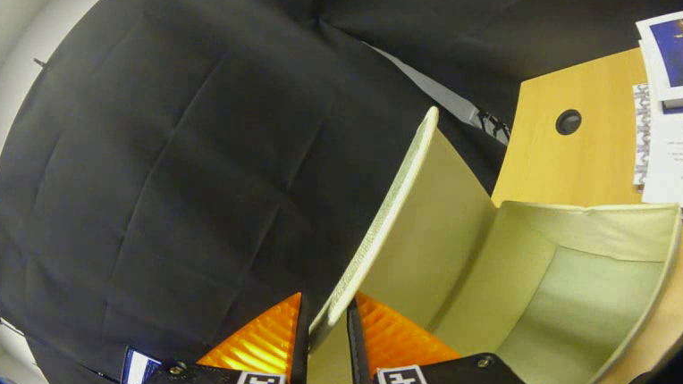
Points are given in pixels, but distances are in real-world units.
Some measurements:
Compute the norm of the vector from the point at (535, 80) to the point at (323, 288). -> approx. 88.6 centimeters
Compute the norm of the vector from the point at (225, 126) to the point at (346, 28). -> approx. 51.5 centimeters
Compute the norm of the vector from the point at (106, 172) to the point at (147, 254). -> approx. 33.0 centimeters
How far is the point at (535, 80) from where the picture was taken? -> approx. 53.5 centimeters
